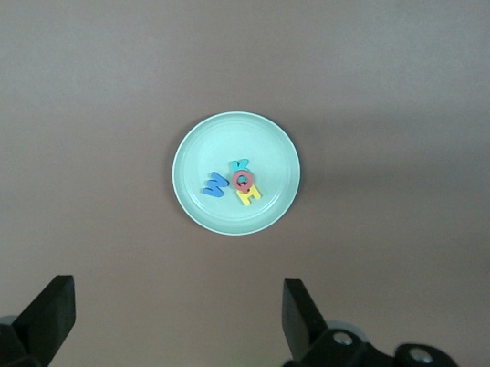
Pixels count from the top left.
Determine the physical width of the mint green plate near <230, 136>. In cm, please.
20.0 centimetres
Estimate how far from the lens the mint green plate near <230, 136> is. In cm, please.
56.6 centimetres
